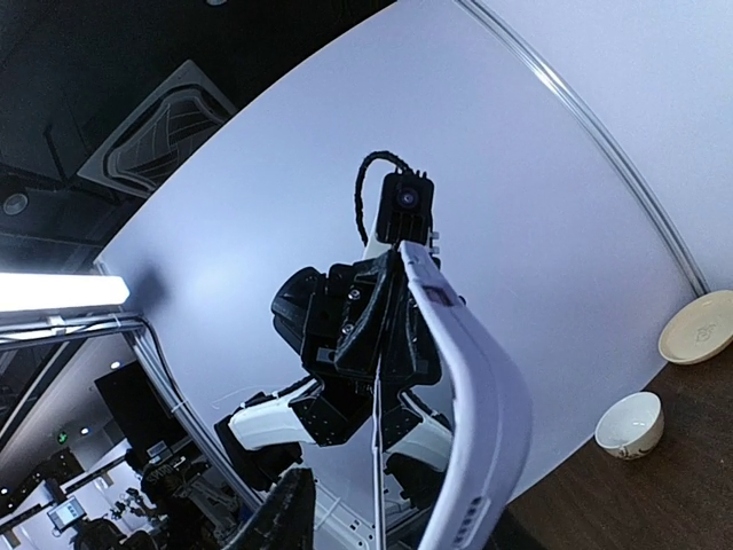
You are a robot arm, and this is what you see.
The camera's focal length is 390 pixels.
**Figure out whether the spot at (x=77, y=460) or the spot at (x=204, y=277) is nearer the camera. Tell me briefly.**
Should be the spot at (x=204, y=277).

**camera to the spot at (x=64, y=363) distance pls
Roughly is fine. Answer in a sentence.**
That's 3.27 meters.

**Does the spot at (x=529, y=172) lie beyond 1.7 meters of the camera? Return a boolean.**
False

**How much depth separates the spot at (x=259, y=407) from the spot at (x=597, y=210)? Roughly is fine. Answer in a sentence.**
The spot at (x=597, y=210) is 0.24 meters farther back.

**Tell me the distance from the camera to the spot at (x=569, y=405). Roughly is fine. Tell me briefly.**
About 0.66 meters from the camera.

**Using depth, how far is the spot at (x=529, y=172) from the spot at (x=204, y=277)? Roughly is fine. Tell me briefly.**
Just about 0.66 meters.

